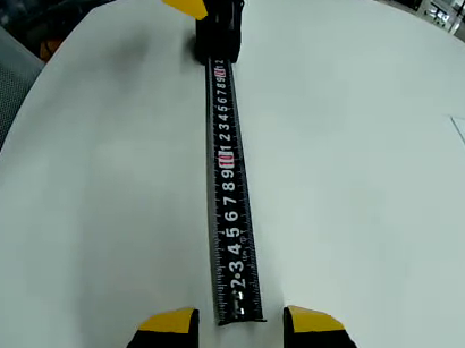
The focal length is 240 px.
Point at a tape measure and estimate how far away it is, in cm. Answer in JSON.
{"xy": [236, 285], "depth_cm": 12.2}
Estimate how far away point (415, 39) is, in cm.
32.1
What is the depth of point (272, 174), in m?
0.168
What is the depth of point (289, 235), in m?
0.151
